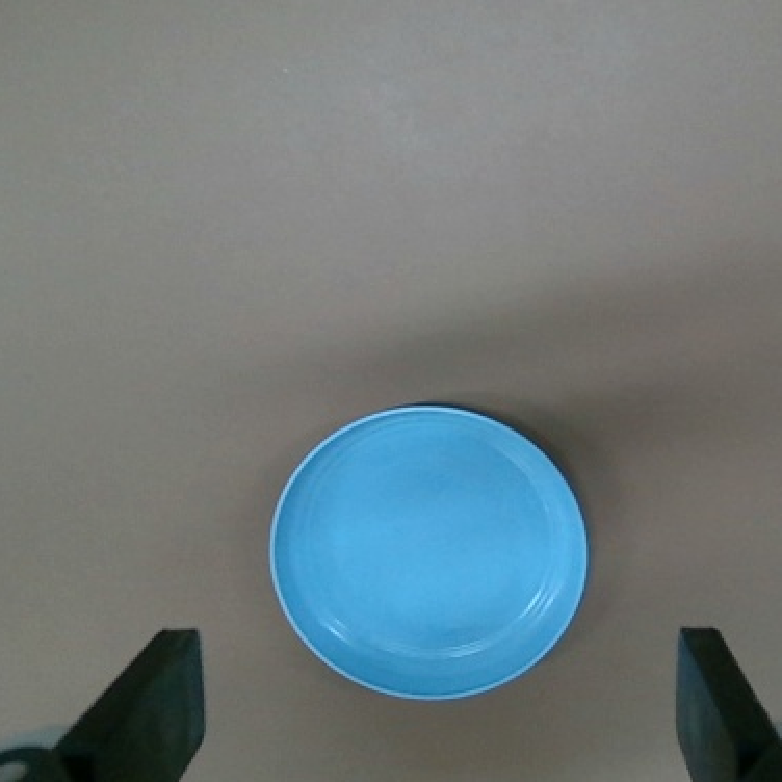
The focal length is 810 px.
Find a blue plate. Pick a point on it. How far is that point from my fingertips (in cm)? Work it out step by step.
Where the fingertips would meet: at (442, 646), depth ≈ 16.4 cm
Blue plate: at (429, 545), depth ≈ 52.1 cm
Forward = object depth − fingertip depth = 52.1 − 16.4 = 35.7 cm
Right of the fingertips ≈ -3.1 cm
Down from the fingertips ≈ 7.0 cm
Straight-line distance = √(forward² + right² + down²) = √(35.7² + (-3.1)² + 7.0²) = 36.5 cm
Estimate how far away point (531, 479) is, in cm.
50.8
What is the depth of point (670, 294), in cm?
49.6
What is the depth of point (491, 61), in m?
0.470
